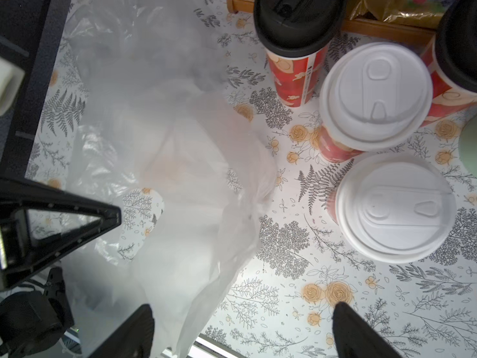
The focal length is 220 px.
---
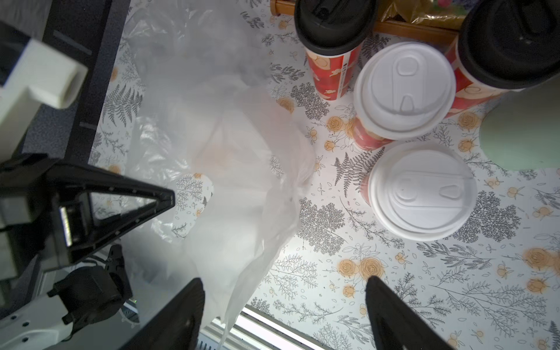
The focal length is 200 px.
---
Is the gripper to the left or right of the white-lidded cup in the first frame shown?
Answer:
Left
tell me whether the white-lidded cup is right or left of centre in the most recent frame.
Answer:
Right
